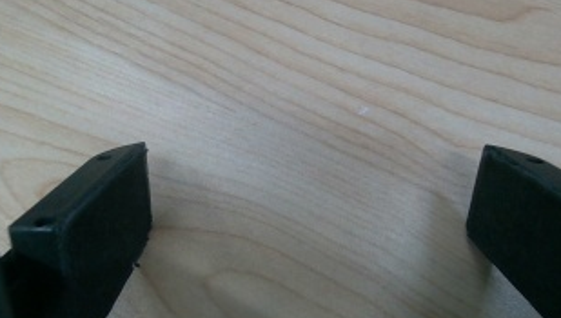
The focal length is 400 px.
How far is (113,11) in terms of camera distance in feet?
0.441

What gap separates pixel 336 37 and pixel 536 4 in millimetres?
73

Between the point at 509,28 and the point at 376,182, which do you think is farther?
the point at 509,28

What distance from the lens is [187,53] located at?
12.7cm

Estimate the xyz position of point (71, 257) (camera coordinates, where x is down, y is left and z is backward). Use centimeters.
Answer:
(1.5, 3.2, -6.0)

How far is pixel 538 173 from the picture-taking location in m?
0.073

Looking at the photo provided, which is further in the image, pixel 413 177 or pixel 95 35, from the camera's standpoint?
pixel 95 35

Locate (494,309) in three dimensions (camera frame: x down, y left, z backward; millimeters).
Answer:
(35, -50, -95)

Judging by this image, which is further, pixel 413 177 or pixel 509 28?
pixel 509 28

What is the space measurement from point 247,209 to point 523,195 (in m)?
0.062

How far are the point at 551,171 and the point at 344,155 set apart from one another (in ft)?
0.161

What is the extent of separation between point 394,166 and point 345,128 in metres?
0.017

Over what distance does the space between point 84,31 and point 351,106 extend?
3.64 inches

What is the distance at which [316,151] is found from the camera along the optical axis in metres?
0.112

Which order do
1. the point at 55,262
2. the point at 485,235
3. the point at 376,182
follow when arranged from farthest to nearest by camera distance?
the point at 376,182
the point at 485,235
the point at 55,262

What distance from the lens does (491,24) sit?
13.4 cm

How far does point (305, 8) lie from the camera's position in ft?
0.445

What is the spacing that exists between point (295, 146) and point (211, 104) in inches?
1.12

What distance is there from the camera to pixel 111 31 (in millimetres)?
130

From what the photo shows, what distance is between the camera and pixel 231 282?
0.096 m

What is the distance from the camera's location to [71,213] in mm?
60

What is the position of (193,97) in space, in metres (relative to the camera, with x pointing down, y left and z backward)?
(-0.019, 0.027, -0.119)

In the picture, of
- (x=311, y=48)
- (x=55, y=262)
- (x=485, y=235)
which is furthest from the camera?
(x=311, y=48)
